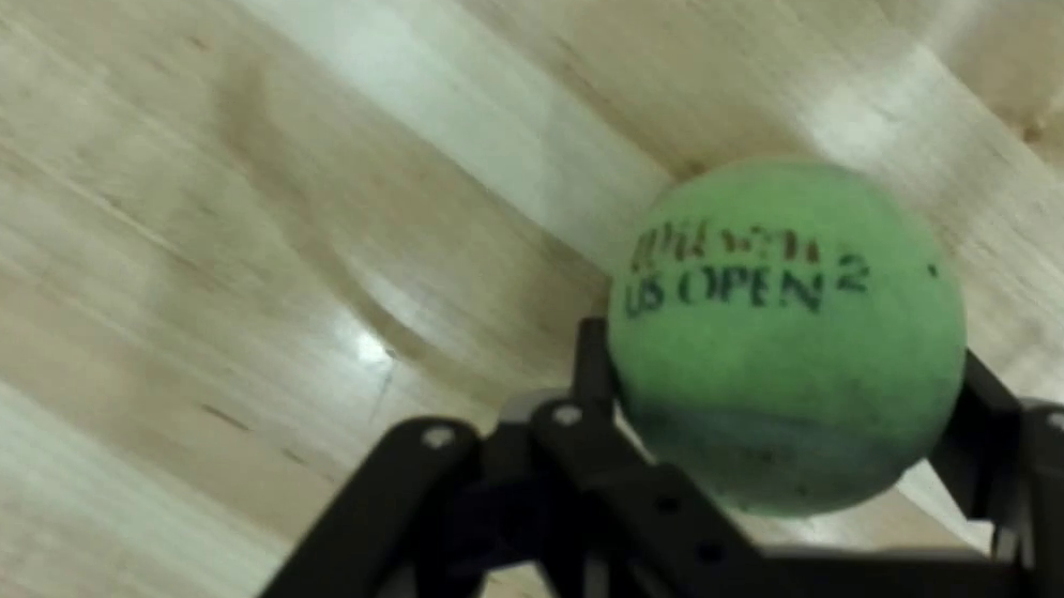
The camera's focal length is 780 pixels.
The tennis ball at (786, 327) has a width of 58 millimetres.
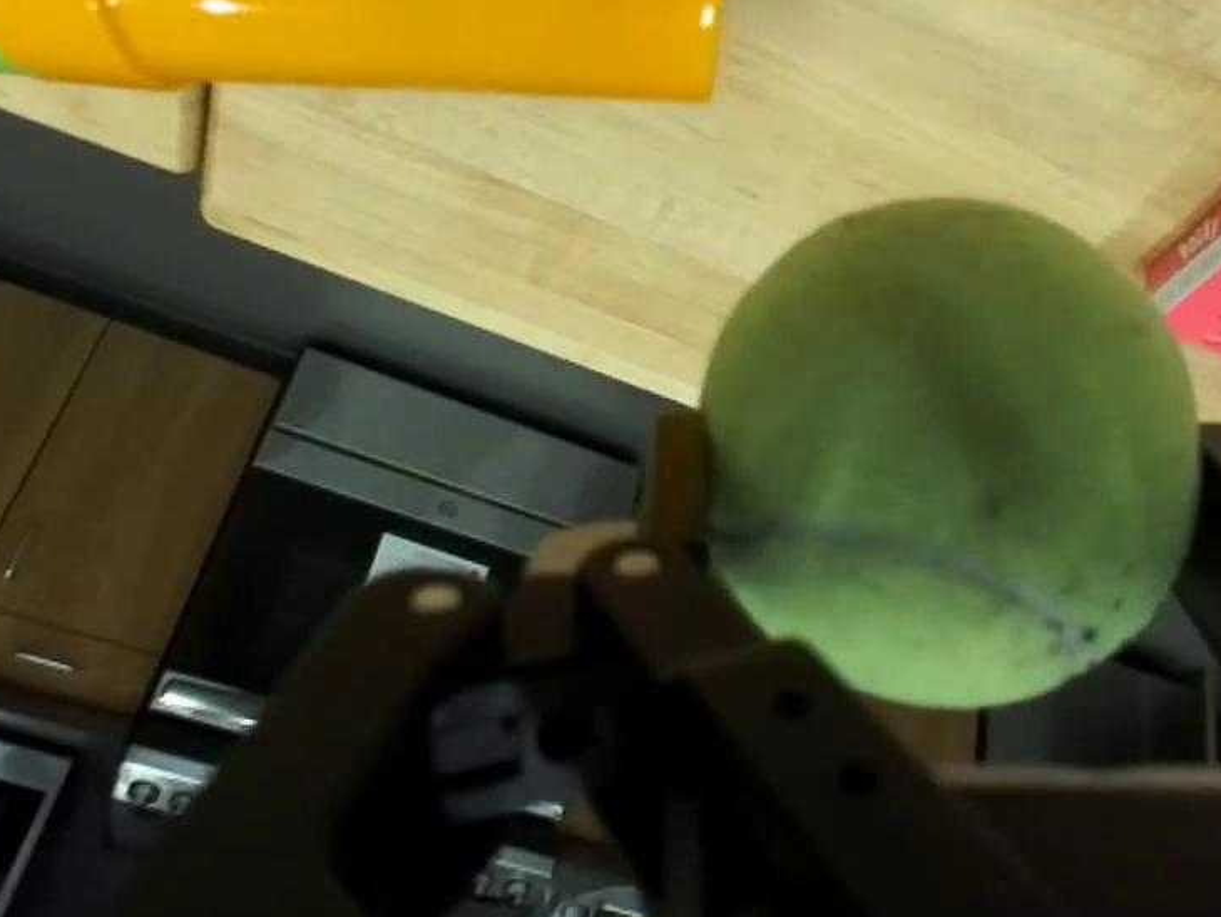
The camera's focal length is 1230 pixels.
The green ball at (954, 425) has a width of 60 millimetres.
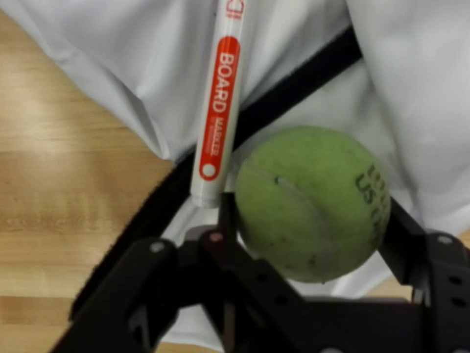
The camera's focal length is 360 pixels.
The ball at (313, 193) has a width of 57 millimetres.
